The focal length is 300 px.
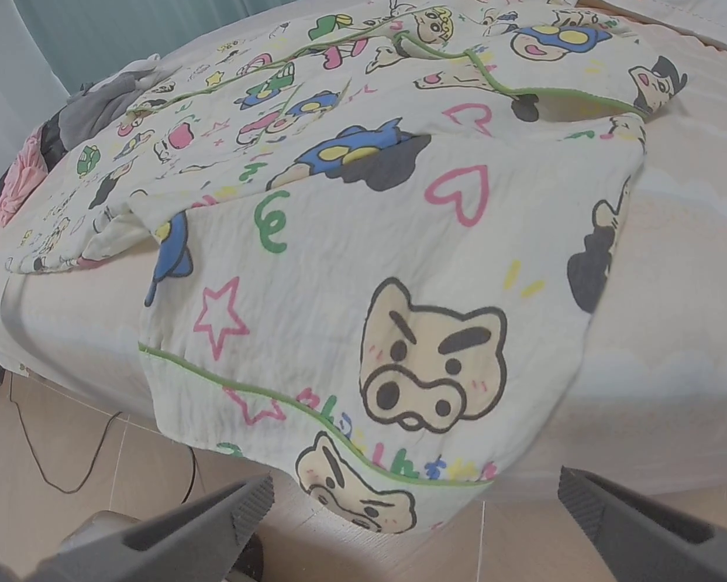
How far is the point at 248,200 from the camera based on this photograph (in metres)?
0.113

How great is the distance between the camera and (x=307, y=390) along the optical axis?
0.099 metres

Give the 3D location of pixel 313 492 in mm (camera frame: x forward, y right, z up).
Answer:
(104, -22, -78)

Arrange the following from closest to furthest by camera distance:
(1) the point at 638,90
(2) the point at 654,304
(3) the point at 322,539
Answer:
(2) the point at 654,304 → (1) the point at 638,90 → (3) the point at 322,539

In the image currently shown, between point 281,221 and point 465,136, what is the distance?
0.073m

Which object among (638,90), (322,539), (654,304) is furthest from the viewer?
(322,539)

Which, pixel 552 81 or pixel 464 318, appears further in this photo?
pixel 552 81

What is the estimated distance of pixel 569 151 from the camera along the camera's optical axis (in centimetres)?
9.0

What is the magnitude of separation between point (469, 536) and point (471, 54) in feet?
1.740

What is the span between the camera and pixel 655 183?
8.6 centimetres

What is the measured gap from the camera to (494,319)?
3.15 inches

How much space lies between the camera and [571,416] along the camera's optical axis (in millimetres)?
74

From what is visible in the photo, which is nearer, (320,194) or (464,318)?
(464,318)

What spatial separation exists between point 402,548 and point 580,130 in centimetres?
51.5

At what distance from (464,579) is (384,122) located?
52.8cm

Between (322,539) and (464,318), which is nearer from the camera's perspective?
(464,318)

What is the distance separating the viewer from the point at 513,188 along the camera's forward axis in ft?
0.289

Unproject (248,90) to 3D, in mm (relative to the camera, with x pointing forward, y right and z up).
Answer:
(226, -99, 166)

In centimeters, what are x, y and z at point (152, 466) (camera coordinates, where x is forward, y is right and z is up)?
(52.4, -46.8, -35.6)

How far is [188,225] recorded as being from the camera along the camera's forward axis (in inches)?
4.23

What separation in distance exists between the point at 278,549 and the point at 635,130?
2.055 ft

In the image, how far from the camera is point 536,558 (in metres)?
0.286

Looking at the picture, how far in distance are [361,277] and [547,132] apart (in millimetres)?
99
